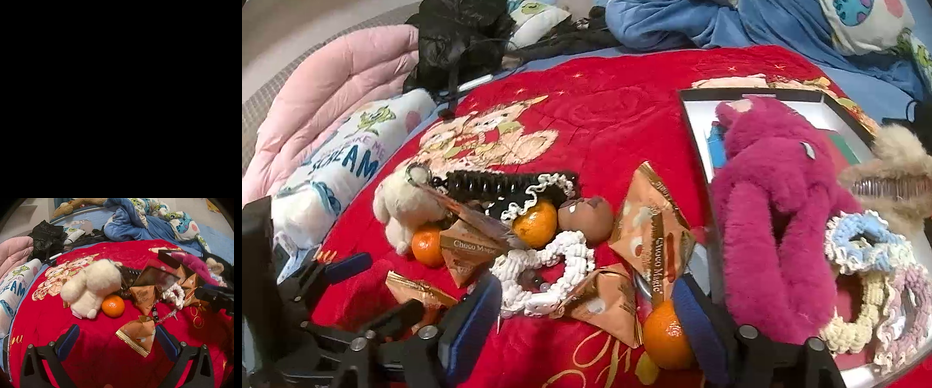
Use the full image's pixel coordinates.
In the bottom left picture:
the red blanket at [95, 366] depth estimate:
0.095 meters
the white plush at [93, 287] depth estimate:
0.117 meters
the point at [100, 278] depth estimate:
0.110 meters
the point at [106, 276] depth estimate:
0.111 meters
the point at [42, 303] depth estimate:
0.181 meters
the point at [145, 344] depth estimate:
0.104 meters
